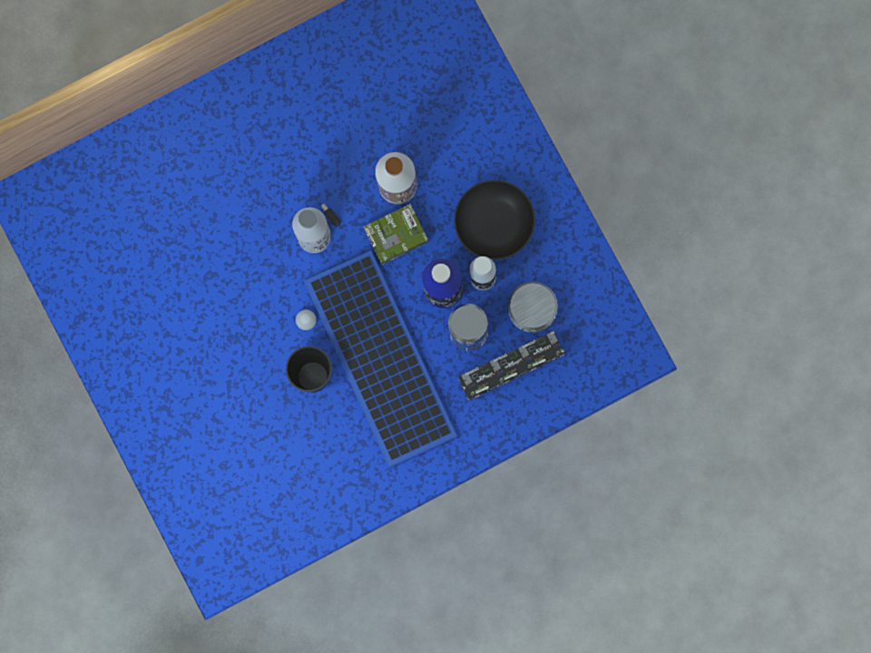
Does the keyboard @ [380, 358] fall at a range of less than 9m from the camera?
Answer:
yes
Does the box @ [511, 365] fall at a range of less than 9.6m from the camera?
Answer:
yes
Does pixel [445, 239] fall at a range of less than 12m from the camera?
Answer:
yes
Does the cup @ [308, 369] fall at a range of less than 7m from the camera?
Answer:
yes
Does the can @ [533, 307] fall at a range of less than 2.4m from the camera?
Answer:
no
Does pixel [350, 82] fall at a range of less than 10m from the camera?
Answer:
yes
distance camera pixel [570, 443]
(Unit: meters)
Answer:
5.77m
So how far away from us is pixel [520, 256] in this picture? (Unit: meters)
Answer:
5.12m
